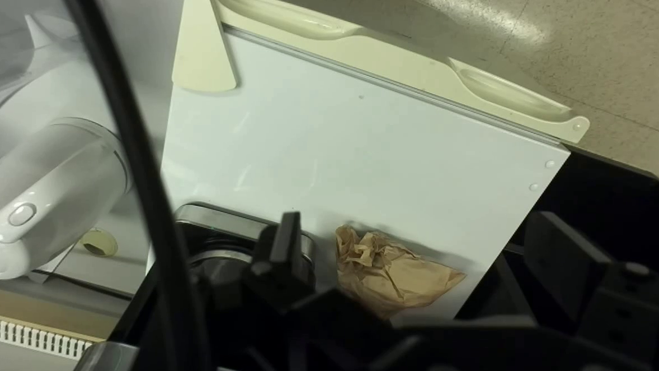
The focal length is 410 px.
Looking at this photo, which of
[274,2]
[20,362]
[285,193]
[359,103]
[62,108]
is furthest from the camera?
[20,362]

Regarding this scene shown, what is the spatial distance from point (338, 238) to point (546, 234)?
372mm

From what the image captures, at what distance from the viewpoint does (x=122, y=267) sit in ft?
2.599

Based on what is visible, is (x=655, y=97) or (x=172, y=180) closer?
(x=172, y=180)

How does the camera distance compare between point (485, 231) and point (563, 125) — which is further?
point (485, 231)

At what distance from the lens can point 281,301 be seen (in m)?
0.102

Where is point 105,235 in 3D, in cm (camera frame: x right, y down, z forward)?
(-40.8, 9.1, 75.8)

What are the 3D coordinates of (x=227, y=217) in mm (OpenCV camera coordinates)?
(-129, 40, 526)

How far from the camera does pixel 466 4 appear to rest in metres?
1.160

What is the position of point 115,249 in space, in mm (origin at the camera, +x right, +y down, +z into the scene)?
(-397, 118, 772)

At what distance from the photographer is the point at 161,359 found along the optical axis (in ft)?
0.276

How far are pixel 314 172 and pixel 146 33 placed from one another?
0.287 meters

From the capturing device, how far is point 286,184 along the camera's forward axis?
0.510m

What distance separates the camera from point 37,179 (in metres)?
0.527

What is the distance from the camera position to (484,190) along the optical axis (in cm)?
49.0

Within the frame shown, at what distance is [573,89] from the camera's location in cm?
125.9

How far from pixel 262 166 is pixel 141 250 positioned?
405 millimetres

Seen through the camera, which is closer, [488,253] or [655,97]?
[488,253]

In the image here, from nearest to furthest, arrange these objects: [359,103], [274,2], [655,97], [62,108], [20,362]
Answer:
[274,2] → [359,103] → [62,108] → [20,362] → [655,97]

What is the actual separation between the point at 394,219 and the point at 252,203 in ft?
0.601

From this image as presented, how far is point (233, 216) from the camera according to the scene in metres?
0.530

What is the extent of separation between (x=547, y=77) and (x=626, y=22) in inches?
9.53

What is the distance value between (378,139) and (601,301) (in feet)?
1.254
